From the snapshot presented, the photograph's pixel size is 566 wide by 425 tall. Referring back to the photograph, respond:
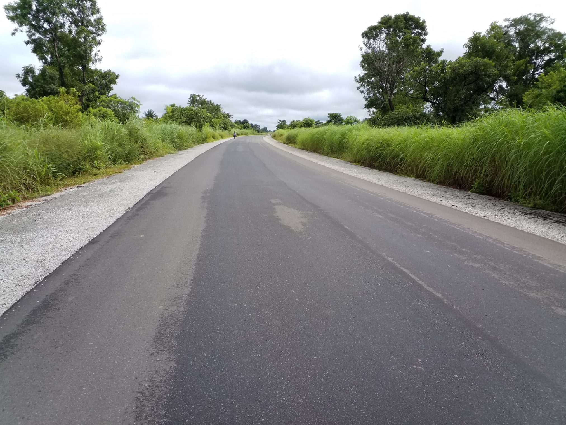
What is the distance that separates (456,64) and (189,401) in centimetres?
2108

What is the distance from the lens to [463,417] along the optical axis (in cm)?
152

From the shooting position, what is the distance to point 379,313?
2.37 metres

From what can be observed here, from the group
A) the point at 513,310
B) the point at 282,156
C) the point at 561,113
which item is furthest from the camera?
the point at 282,156

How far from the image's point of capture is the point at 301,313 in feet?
7.72

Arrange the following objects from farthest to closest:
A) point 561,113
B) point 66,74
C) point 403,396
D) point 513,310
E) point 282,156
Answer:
1. point 66,74
2. point 282,156
3. point 561,113
4. point 513,310
5. point 403,396

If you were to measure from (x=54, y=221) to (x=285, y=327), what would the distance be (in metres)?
4.28

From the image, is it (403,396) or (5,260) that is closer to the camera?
(403,396)

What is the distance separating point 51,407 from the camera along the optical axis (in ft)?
5.02

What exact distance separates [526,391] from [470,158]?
23.6 feet

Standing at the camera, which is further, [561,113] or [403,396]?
[561,113]

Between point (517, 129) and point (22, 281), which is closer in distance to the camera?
point (22, 281)

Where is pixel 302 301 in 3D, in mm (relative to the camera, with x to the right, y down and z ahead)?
(162, 750, 2525)

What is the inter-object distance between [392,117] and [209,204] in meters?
16.1

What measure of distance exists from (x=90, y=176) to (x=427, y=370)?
9705 millimetres

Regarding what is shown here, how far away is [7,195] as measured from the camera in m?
5.67

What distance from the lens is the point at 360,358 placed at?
6.23 feet

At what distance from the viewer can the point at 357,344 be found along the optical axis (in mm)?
2018

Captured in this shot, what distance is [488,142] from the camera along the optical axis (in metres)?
7.16

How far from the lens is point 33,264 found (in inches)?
122

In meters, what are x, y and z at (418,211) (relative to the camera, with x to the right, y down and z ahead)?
(2.47, -0.01, 5.46)

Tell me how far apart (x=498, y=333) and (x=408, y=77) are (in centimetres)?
2185

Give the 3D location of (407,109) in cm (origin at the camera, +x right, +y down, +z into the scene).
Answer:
(825, -682, 1980)
